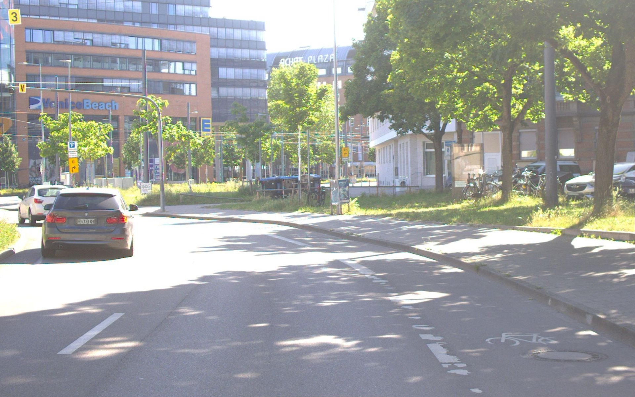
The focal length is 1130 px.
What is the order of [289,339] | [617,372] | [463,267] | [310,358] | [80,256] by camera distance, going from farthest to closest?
[80,256]
[463,267]
[289,339]
[310,358]
[617,372]

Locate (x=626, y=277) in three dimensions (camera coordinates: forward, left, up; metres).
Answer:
(15.03, -4.12, -1.09)

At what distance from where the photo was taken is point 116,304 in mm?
13472

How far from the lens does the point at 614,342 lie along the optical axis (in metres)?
10.6

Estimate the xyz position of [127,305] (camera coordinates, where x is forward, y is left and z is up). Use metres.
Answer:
(13.45, 2.24, -1.30)

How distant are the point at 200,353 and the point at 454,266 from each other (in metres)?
10.6

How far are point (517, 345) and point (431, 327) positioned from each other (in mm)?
1421

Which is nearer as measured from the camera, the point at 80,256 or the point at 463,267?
the point at 463,267

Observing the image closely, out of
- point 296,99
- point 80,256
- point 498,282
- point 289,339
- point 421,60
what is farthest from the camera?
point 296,99

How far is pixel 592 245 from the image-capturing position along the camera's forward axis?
66.7 feet

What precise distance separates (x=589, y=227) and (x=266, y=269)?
775 centimetres

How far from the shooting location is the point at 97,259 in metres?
21.1

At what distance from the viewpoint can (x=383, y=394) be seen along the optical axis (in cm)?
802

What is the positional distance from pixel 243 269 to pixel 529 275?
496 centimetres

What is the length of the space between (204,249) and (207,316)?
485 inches

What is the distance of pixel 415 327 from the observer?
11563mm

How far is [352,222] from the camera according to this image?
34119 mm

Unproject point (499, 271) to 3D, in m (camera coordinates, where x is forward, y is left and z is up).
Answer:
(17.67, -2.87, -1.19)

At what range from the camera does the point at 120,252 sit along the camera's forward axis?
76.8ft

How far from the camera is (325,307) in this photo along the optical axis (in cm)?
1335

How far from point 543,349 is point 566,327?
5.50 feet

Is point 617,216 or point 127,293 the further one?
point 617,216

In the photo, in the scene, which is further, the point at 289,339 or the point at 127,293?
the point at 127,293
